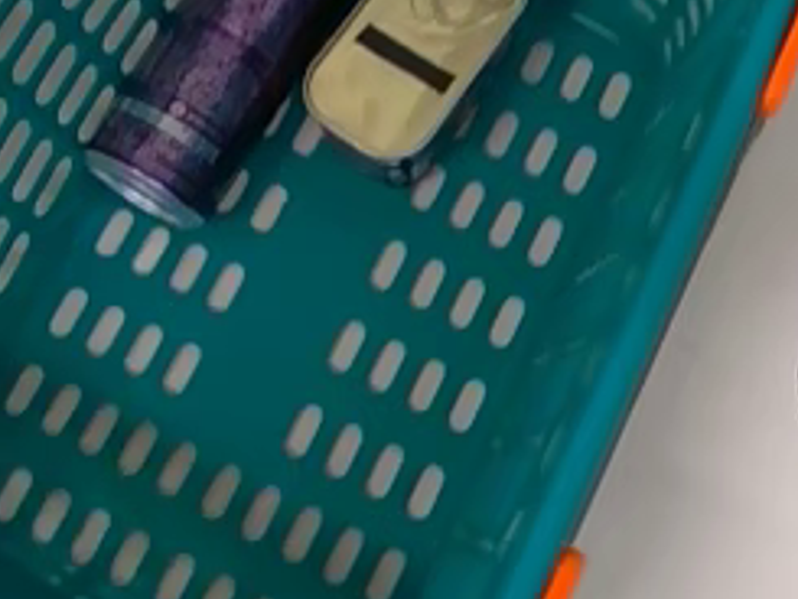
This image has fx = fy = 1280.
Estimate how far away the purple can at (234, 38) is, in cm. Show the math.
Actual size ≈ 5.3 cm
Endpoints: (182, 4), (294, 78)
Size in the image = √((294 − 182)² + (78 − 4)²) = 134 px
Distance from the camera = focal length × actual size / size in the image = 1280 × 5.3 / 134 = 50.6 cm
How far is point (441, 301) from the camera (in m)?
0.517
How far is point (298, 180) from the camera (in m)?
0.534
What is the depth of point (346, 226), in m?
0.528
